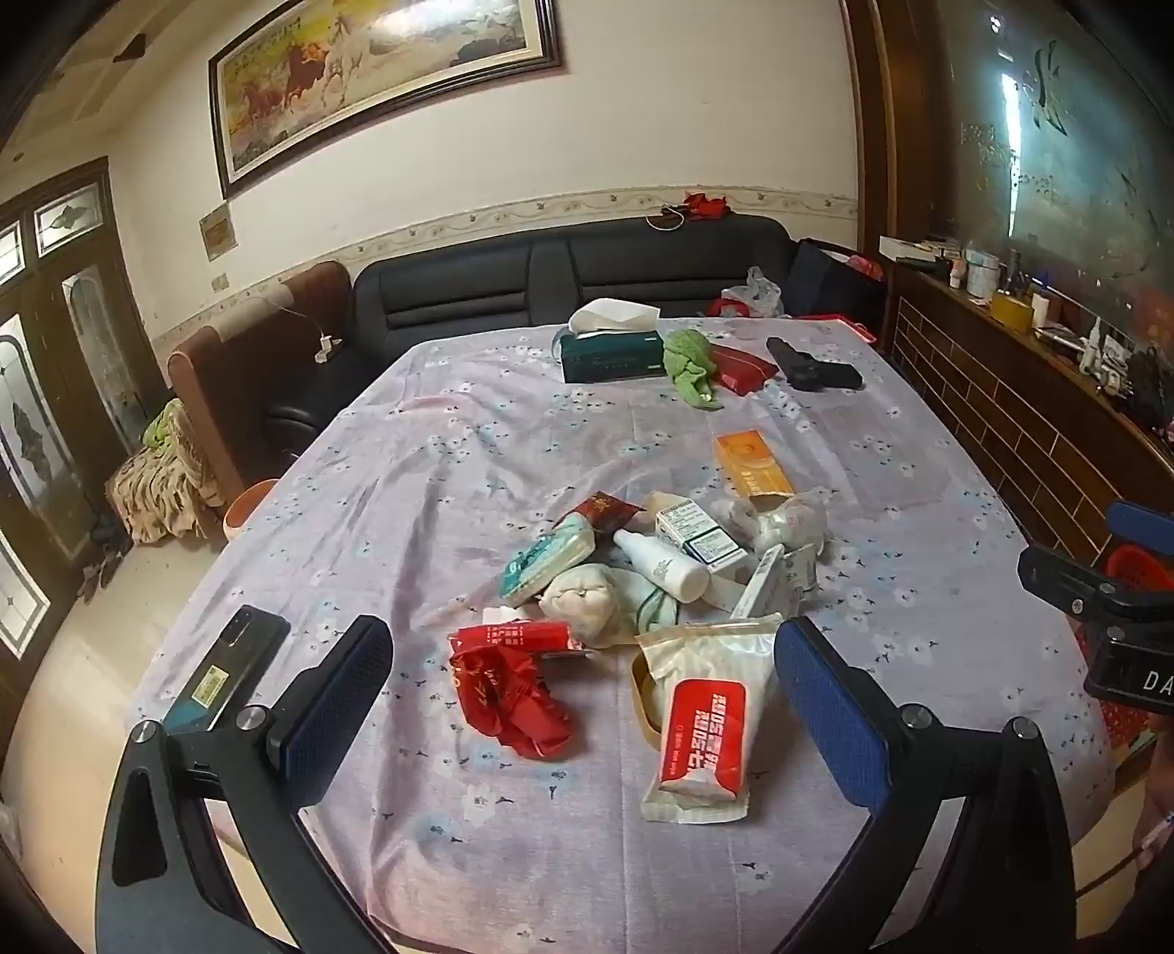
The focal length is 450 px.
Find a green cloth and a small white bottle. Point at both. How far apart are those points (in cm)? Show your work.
Green cloth: pixel (688, 364), depth ≈ 55.9 cm
Small white bottle: pixel (660, 565), depth ≈ 30.8 cm
Difference across the image ≈ 22.9 cm
Depth difference = 55.9 - 30.8 = 25.1 cm
Total distance = √(difference across the image² + depth difference²) = √(22.9² + 25.1²) = 34.0 cm
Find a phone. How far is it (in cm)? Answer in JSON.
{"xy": [219, 672], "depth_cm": 27.0}
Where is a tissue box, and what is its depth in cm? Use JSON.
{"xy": [612, 353], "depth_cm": 59.3}
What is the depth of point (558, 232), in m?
1.50
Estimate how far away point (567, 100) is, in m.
1.29
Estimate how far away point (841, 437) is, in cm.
46.1
